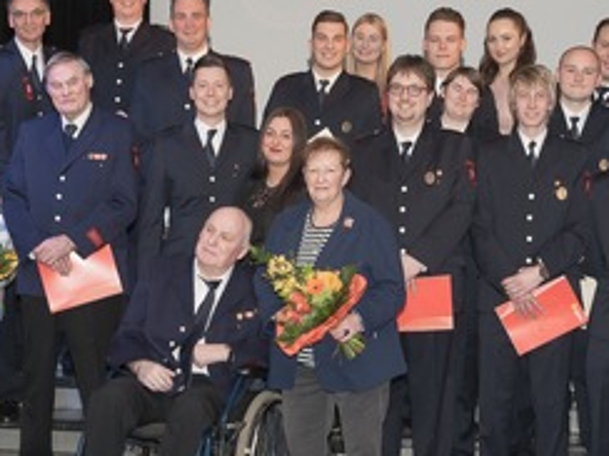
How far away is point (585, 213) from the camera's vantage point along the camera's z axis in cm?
648

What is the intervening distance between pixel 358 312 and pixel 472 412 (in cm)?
126

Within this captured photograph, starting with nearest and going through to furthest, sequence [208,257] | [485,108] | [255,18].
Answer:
1. [208,257]
2. [485,108]
3. [255,18]

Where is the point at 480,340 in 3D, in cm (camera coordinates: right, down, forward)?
(64, 41, 658)

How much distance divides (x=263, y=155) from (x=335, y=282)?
33.8 inches

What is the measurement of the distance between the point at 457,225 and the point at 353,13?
3.73 meters

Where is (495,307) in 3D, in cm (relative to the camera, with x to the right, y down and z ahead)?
(69, 29, 652)

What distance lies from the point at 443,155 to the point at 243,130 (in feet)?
2.40

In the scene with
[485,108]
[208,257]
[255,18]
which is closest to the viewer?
[208,257]

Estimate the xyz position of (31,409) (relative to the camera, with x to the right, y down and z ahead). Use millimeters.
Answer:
(-1029, 687, 6704)

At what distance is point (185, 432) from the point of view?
5591mm

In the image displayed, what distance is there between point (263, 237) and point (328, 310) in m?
0.71

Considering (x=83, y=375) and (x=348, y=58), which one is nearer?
(x=83, y=375)

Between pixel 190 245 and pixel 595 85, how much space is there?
1746 millimetres

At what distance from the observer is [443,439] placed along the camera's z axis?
6568 millimetres

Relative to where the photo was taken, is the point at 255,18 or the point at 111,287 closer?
the point at 111,287

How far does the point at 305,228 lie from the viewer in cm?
605

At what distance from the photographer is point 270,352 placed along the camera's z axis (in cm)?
606

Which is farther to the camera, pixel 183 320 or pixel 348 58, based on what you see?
pixel 348 58

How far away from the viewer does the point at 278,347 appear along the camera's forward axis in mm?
5990

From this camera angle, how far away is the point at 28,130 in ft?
21.6

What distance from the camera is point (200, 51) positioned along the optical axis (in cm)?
730

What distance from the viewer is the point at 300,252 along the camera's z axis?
236 inches
